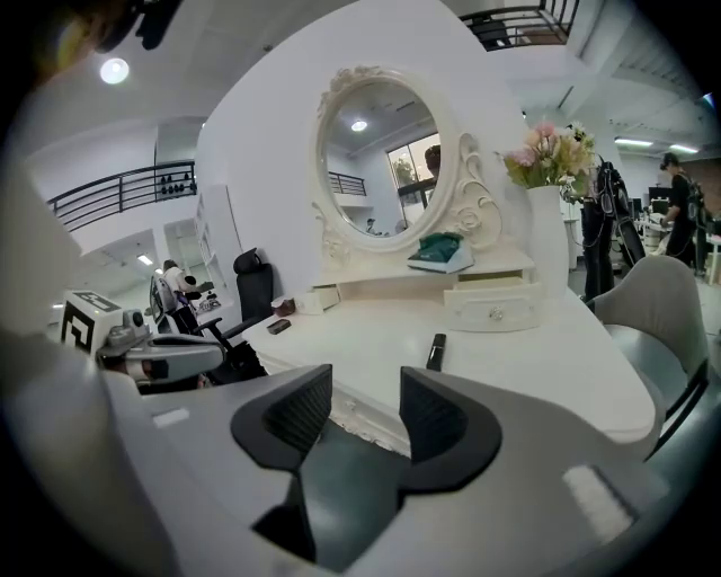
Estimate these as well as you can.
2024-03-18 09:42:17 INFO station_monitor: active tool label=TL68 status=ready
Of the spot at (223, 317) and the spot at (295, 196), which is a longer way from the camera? The spot at (223, 317) is deeper.
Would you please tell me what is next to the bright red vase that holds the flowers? The vase holding the flowers is white rather than red, and it stands beside the dressing table's drawer.
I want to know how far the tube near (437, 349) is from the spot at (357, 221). It comes to 21.4 inches.
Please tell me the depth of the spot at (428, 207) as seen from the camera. Close to 17.2 inches.
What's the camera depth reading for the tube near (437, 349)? That's 9.1 inches.
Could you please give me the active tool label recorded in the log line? TL68
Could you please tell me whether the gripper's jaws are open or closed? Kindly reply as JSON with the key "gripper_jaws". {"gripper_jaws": "open"}
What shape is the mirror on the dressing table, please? Oval
